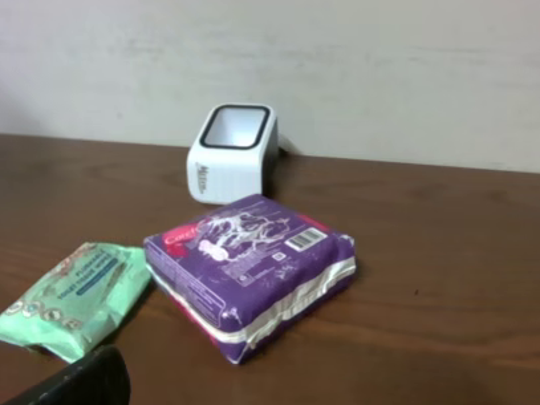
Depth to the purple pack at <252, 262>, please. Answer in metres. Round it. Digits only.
0.31
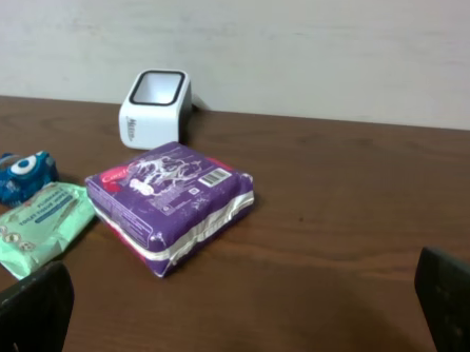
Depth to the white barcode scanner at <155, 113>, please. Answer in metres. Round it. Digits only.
0.47
